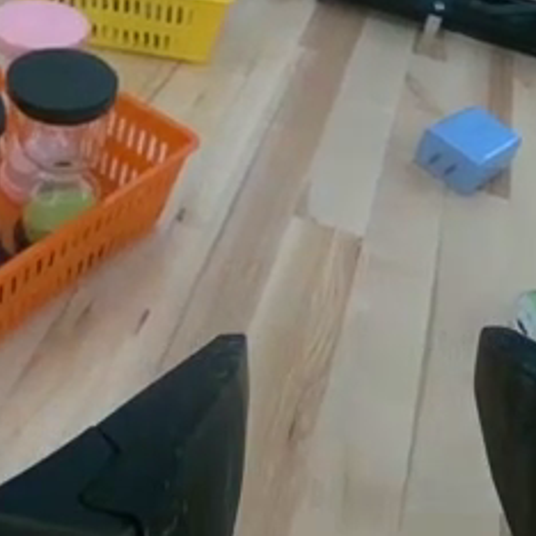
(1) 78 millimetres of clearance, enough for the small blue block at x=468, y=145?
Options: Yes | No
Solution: Yes
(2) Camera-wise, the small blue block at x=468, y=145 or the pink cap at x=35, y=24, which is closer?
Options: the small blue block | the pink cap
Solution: the pink cap
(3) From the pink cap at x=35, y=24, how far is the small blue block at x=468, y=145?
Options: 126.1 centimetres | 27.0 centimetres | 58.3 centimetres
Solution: 27.0 centimetres
